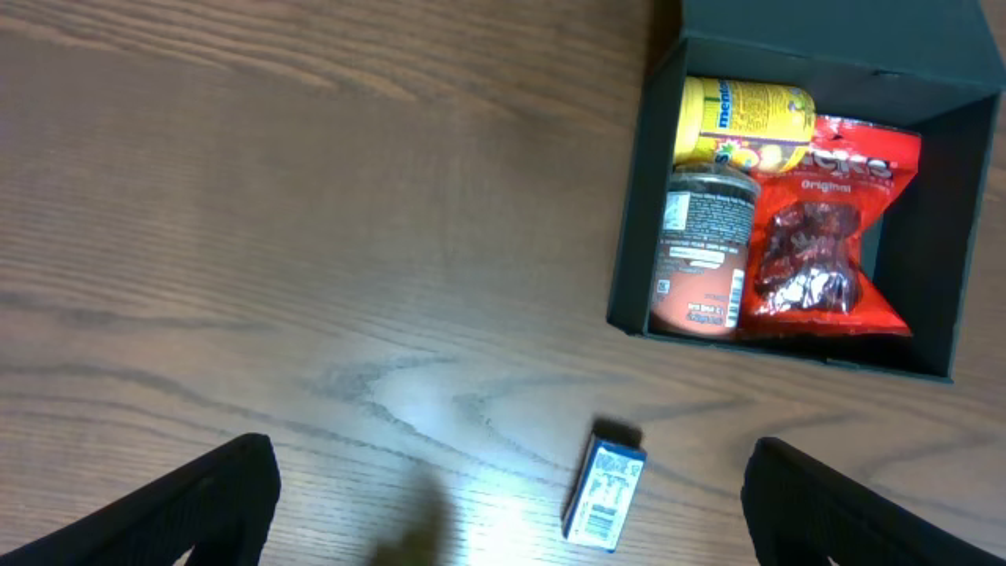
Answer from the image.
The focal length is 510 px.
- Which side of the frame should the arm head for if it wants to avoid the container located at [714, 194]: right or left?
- Left.
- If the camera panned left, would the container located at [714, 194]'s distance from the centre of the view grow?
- Yes.
